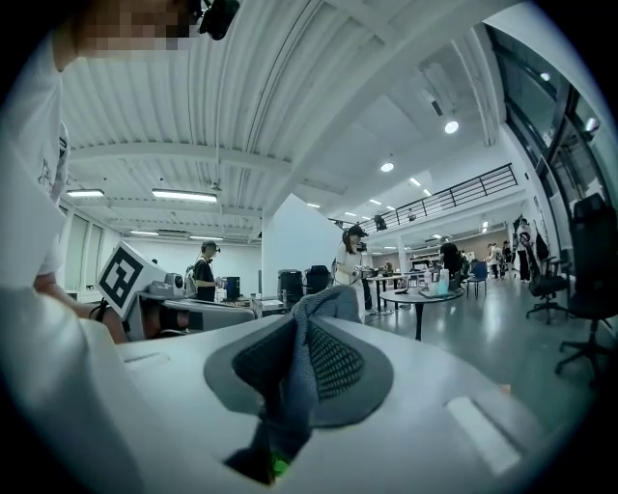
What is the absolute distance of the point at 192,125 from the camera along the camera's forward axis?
45.56 inches

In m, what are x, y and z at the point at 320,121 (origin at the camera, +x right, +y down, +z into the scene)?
(0.139, -1.283, 1.275)

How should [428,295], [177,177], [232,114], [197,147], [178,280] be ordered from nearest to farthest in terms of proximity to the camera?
[178,280] → [428,295] → [232,114] → [197,147] → [177,177]

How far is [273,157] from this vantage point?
193.0 centimetres

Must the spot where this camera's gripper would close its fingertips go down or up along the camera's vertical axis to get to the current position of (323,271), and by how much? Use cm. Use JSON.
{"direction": "down", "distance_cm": 54.8}

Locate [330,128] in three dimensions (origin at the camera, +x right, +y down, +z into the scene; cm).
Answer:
(24.1, -115.6, 125.2)

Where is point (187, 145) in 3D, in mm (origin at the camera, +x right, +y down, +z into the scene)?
(-1545, -1265, 1362)

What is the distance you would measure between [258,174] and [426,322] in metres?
3.835

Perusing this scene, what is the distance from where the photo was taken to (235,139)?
4.933 ft

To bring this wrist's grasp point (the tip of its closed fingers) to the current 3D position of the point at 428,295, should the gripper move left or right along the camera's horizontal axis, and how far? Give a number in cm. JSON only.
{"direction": "right", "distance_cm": 100.5}

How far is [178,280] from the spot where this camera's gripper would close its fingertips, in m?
0.188

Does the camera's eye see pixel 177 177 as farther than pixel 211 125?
Yes

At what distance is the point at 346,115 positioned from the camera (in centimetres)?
108.7

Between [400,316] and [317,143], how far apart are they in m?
3.216

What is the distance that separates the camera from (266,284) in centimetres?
324.4

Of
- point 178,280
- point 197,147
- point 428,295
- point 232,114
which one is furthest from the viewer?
point 197,147

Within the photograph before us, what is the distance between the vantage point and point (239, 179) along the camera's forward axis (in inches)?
93.18

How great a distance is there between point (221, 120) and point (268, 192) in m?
1.712

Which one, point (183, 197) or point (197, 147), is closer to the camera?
point (197, 147)

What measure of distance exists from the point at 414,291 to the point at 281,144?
7.664ft

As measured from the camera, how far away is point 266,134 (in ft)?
4.955

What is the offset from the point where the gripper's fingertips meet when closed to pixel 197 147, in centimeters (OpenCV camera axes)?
(-141.0, -129.0, 131.6)

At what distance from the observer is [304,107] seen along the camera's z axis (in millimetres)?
1193

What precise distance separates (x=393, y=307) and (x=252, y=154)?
13.419 feet

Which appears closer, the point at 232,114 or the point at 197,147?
the point at 232,114

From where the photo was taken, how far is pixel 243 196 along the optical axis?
292.9 centimetres

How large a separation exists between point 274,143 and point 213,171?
46.30 inches
